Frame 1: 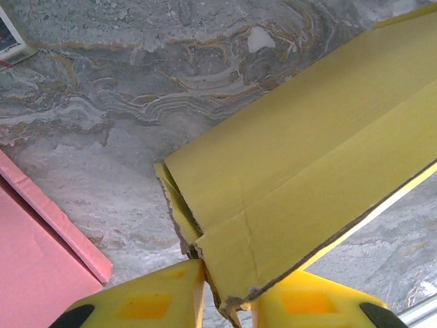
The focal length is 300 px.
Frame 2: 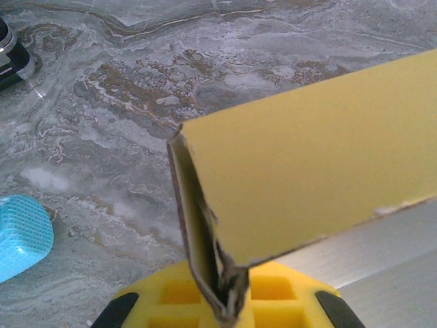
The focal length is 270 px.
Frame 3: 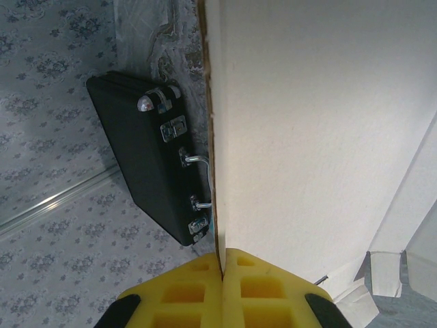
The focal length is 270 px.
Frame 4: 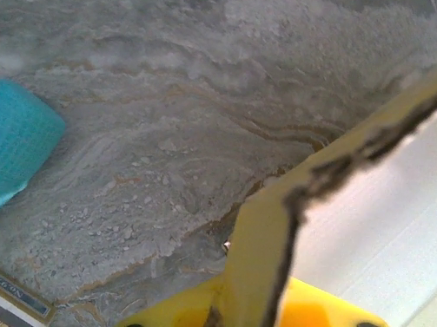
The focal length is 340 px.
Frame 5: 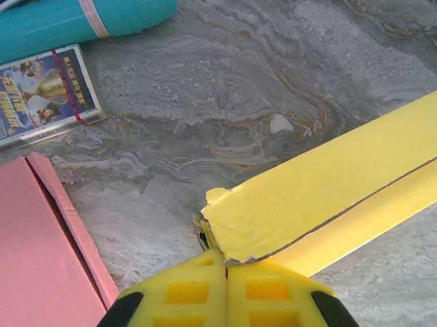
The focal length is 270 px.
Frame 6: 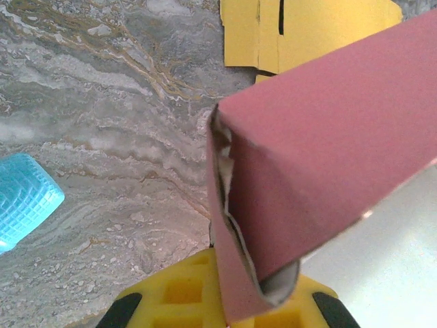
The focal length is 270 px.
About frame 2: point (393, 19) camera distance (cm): 23.7
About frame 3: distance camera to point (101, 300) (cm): 61.1
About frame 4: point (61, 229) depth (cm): 20.1
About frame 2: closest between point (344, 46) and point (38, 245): point (38, 245)
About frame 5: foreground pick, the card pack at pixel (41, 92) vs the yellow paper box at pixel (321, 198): yellow paper box
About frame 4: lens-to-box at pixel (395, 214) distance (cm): 23.4
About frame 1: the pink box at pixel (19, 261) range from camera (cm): 17.3
